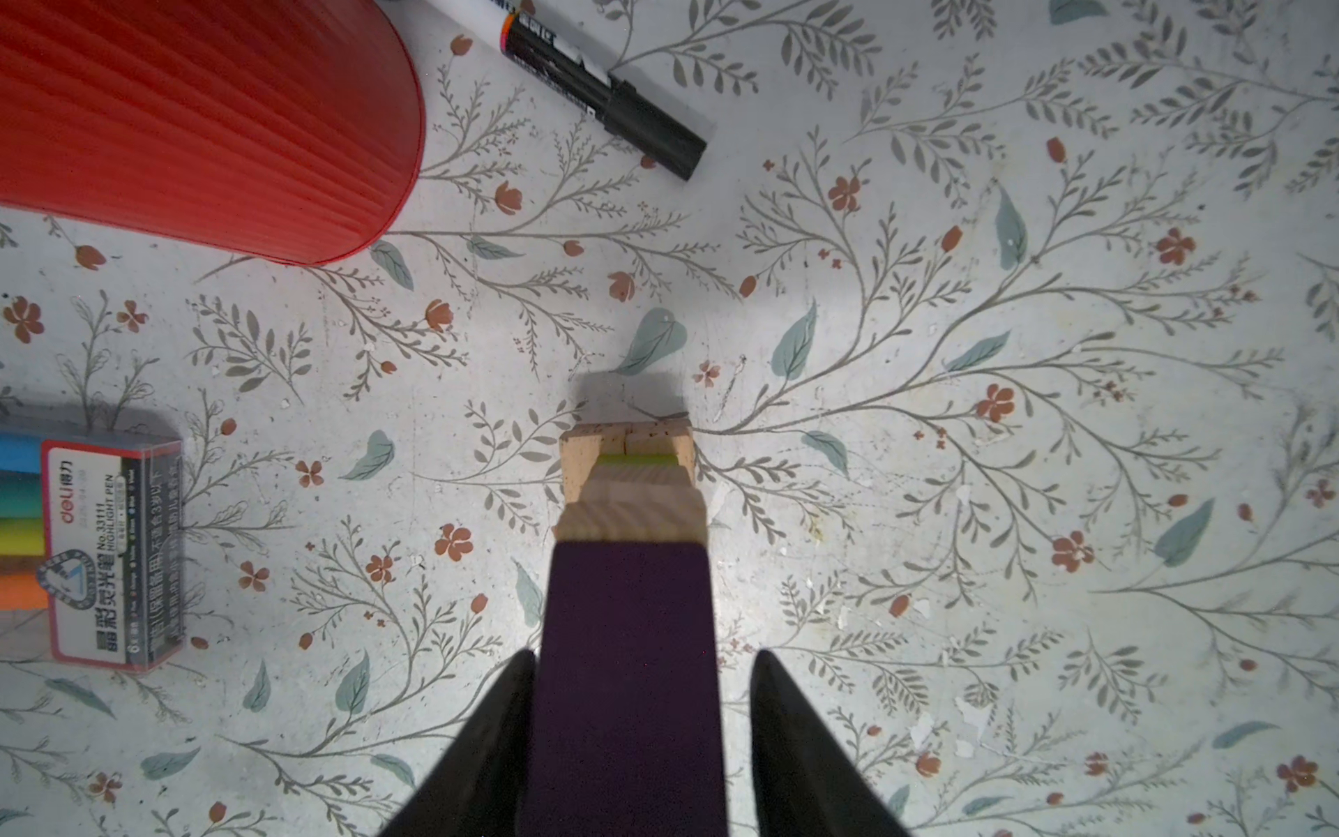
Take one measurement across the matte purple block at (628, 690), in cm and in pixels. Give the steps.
True span ~ 2.7 cm
Opposite edges: (535, 690), (717, 690)
Span in the image = 717 - 535 = 182 px
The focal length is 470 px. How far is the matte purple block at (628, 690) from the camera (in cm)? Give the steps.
Depth = focal length * true span / span in the image = 470 * 2.7 / 182 = 7.0 cm
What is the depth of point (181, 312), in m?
0.197
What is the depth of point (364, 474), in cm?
20.7
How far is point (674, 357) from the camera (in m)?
0.200
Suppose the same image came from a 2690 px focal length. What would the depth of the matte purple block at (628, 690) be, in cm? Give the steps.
Depth = focal length * true span / span in the image = 2690 * 2.7 / 182 = 39.9 cm
